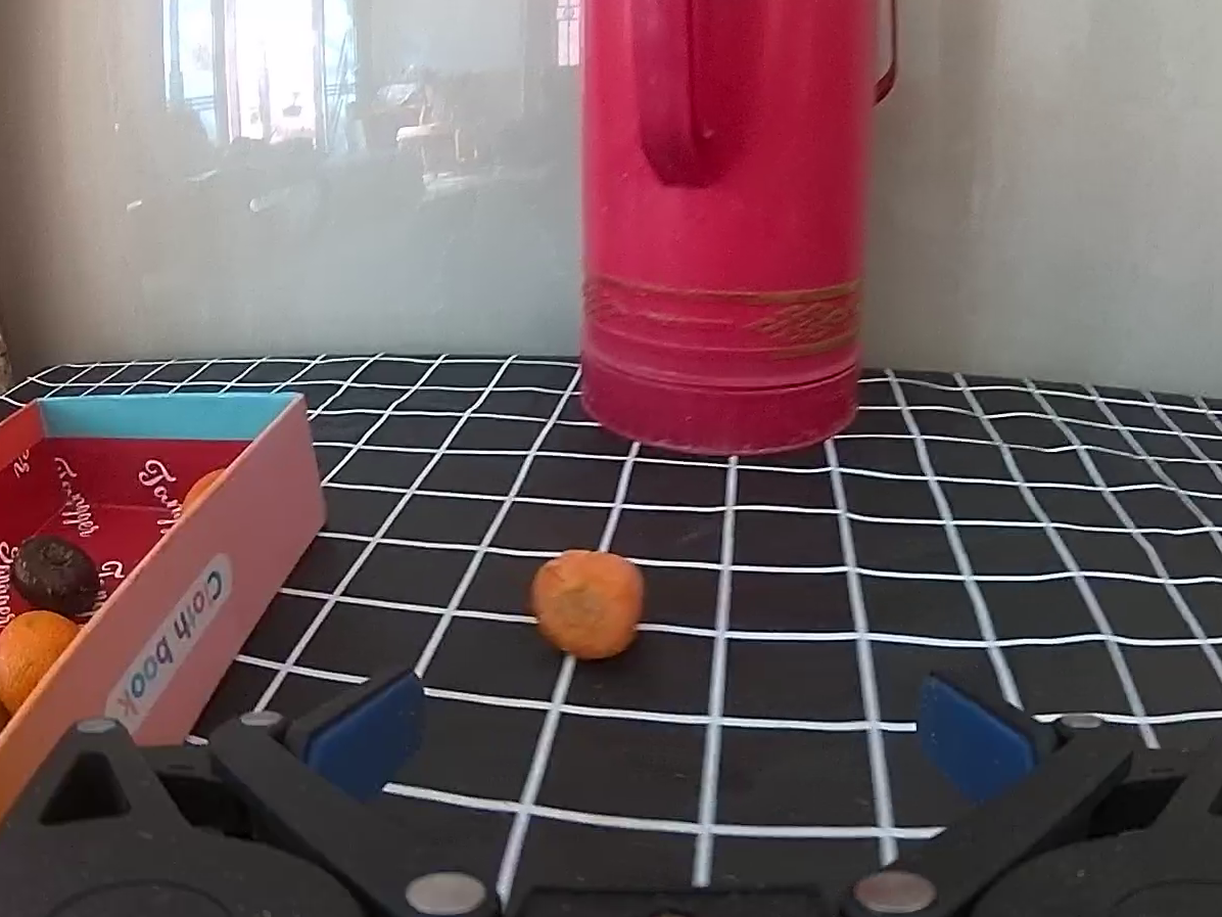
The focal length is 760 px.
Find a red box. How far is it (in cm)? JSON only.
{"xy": [98, 472], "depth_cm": 28.1}
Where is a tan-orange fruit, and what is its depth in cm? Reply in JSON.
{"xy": [586, 597], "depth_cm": 21.7}
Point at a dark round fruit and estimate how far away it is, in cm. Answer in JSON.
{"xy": [53, 575], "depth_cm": 21.0}
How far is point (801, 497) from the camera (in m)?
0.32
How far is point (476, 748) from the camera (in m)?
0.20
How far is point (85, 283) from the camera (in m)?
0.48
